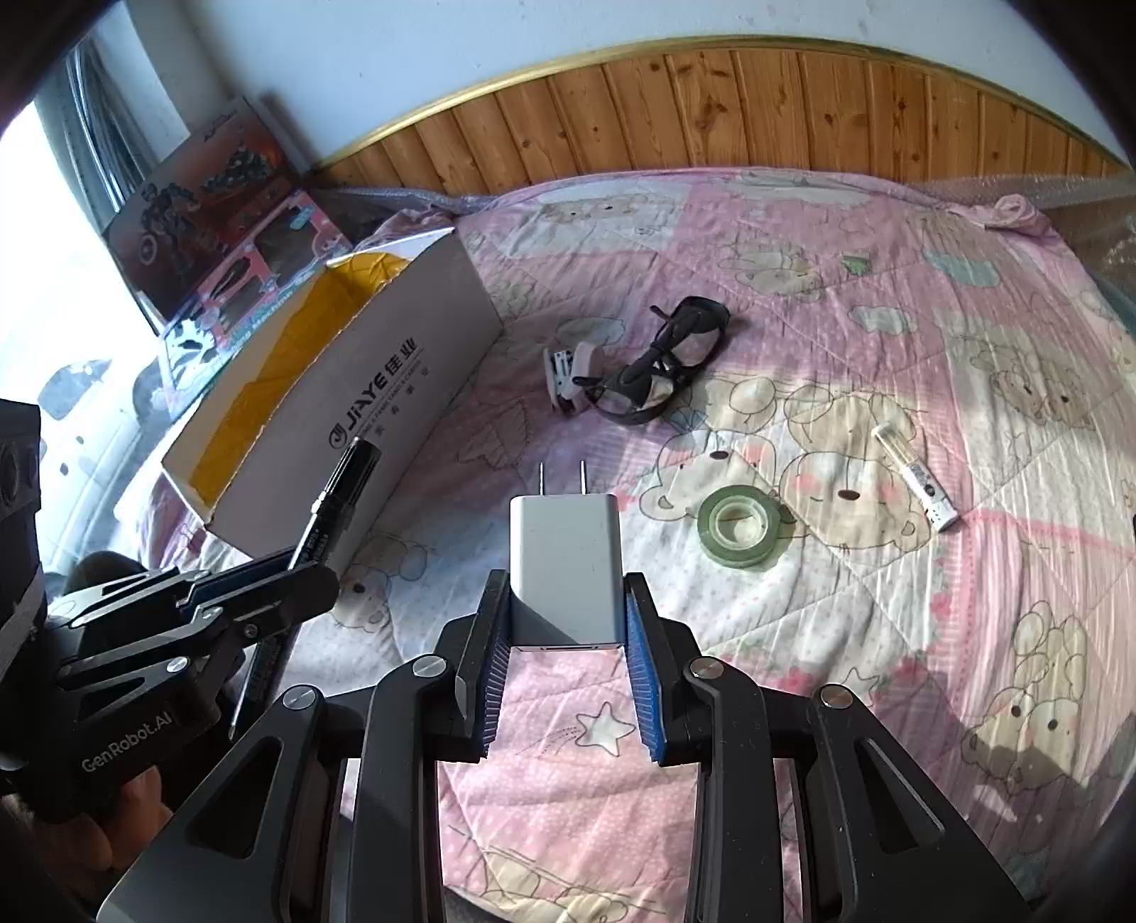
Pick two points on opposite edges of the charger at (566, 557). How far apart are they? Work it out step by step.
Actual size ≈ 4.1 cm
Edge pixels: (564, 495), (569, 647)
Size in pixels = √((569 - 564)² + (647 - 495)²) = 152 px
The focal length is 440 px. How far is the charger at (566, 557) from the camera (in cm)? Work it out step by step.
Distance from the camera = focal length × actual size / size in pixels = 440 × 4.1 / 152 = 11.9 cm
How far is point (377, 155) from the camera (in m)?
0.646
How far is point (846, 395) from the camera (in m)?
0.261
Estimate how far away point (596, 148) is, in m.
0.549
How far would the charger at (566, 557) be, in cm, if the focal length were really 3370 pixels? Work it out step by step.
Distance from the camera = focal length × actual size / size in pixels = 3370 × 4.1 / 152 = 90.9 cm
